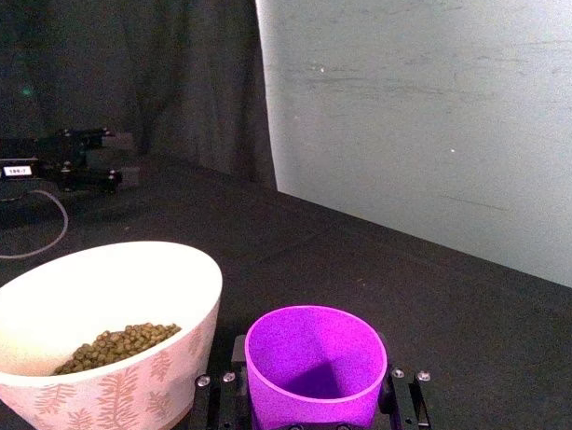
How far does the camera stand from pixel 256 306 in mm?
335

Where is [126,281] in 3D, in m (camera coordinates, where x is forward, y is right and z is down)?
(0.275, -0.121, 0.050)

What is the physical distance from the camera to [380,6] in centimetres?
69.8

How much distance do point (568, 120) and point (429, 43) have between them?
258 mm

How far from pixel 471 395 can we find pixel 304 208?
331 millimetres

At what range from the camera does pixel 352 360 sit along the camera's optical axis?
0.152 metres

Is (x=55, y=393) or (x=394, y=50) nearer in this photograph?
(x=55, y=393)

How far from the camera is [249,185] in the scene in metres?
0.638

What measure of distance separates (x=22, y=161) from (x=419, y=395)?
40.7 cm

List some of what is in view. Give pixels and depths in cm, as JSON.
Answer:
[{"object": "pinkish-white bowl", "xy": [128, 395], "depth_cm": 16.7}, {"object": "cup", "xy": [312, 363], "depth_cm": 16.0}]

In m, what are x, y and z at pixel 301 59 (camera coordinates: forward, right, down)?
(0.875, 0.037, -0.373)

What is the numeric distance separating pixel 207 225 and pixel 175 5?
614 mm

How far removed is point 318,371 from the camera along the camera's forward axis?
16.0 cm

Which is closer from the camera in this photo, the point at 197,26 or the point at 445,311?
the point at 445,311

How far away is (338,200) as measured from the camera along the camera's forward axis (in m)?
0.919

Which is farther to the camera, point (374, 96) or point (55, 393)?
point (374, 96)

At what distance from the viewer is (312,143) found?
0.929 m

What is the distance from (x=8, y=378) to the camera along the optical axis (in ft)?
0.498
